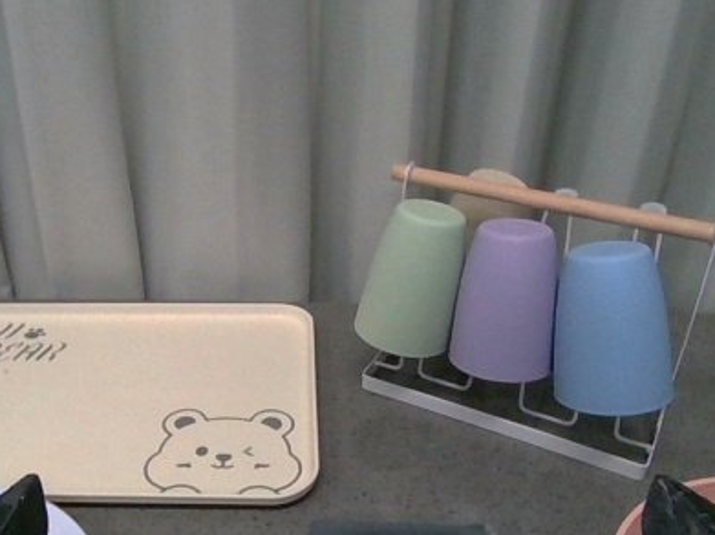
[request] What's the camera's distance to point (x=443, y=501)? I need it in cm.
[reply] That's 51.6cm.
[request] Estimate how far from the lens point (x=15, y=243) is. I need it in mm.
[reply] 731mm.
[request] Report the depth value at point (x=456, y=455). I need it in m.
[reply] Its depth is about 0.563m.
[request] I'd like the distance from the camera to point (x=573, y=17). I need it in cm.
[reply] Approximately 72.1cm.
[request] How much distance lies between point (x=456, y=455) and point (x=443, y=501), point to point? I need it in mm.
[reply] Estimated: 54mm.
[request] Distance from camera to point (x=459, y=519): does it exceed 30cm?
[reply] yes
